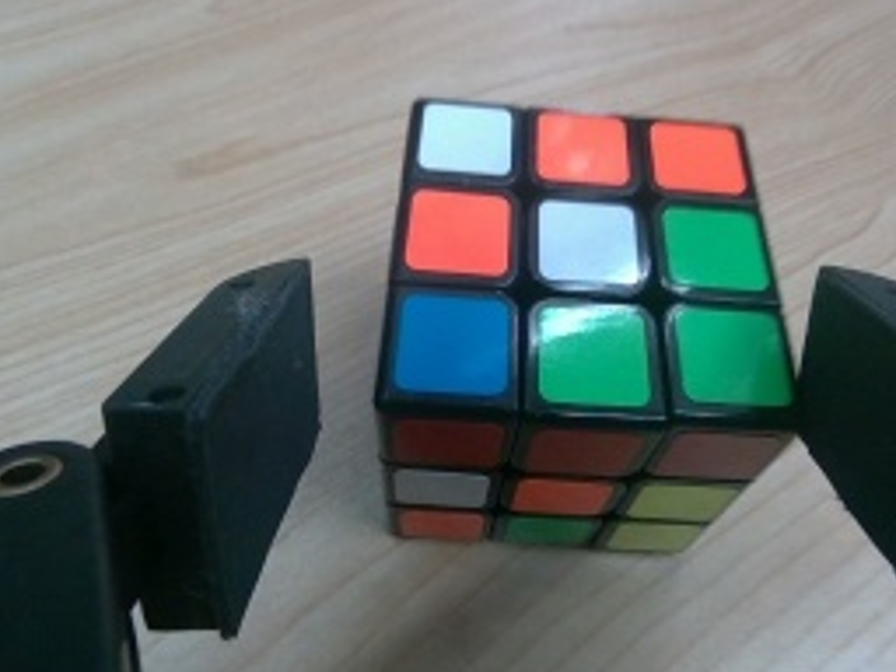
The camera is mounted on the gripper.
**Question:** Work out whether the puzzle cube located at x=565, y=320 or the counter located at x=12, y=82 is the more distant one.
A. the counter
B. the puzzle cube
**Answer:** A

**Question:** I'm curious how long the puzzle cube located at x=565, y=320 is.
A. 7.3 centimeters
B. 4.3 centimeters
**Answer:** A

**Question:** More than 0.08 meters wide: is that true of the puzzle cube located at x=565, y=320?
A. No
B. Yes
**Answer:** A

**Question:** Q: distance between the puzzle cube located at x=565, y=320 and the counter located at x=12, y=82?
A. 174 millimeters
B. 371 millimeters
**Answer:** A

